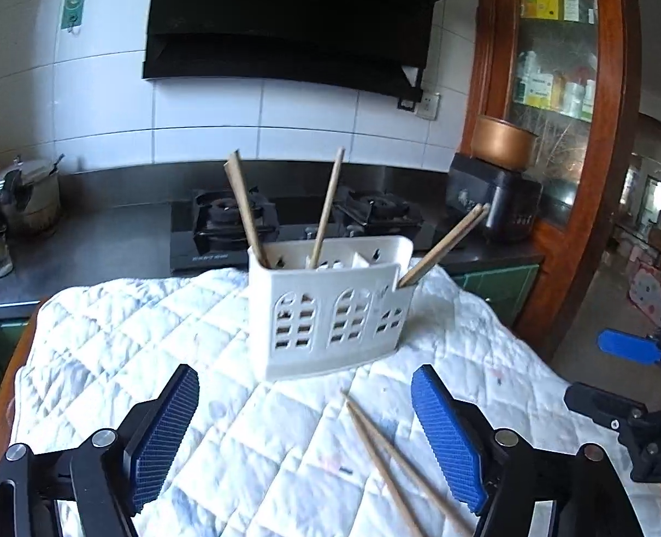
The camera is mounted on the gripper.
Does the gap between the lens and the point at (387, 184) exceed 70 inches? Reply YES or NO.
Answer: NO
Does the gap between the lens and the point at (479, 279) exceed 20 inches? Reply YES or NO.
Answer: YES
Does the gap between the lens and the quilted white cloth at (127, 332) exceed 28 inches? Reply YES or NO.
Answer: NO
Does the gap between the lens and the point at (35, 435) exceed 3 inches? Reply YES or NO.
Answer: YES
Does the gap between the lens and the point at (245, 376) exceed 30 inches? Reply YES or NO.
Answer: NO
